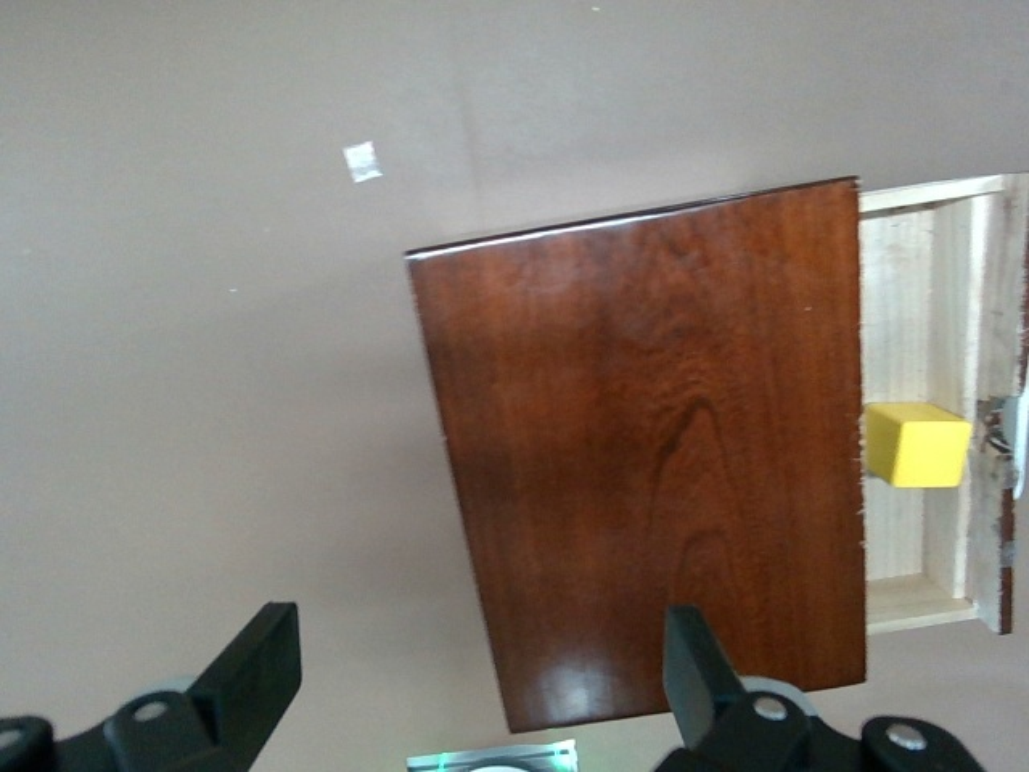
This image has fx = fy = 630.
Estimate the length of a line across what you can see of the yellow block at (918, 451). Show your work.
Physical size ≈ 6.3 cm
Opposite edges: (918, 402), (918, 486)
Apparent size = 486 − 402 = 84 px
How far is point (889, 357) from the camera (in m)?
0.461
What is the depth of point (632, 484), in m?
0.390
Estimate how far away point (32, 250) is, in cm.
55.5
